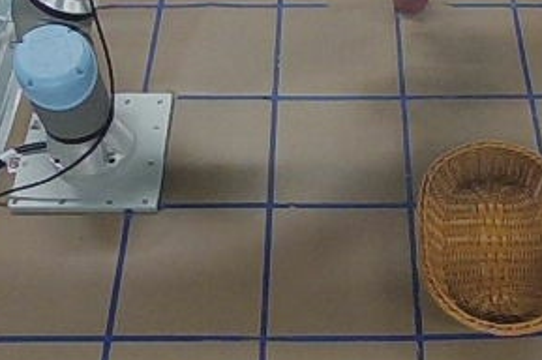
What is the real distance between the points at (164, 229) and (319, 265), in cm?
27.0
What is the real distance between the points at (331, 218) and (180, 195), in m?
0.263
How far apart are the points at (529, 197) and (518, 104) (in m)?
0.219
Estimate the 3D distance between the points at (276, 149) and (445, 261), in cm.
37.1
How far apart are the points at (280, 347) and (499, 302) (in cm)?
34.5
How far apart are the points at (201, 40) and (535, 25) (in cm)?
66.7
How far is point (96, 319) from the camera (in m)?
1.079
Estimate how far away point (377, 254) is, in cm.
113.2
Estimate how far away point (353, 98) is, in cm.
129.7
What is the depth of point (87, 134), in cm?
111.0
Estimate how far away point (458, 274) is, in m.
1.096
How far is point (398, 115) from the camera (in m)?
1.277
